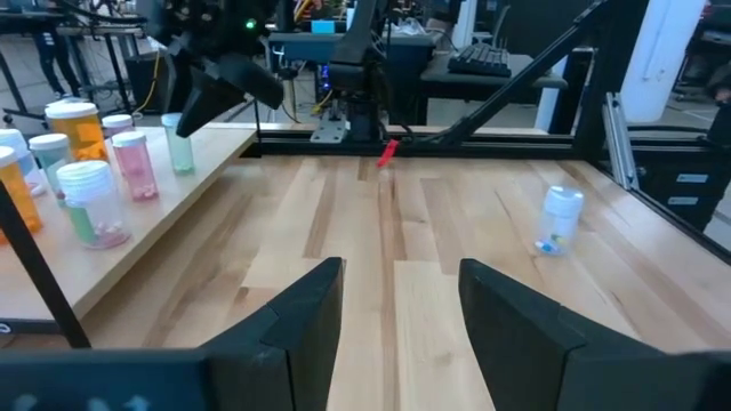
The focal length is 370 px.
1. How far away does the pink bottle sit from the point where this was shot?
0.333m
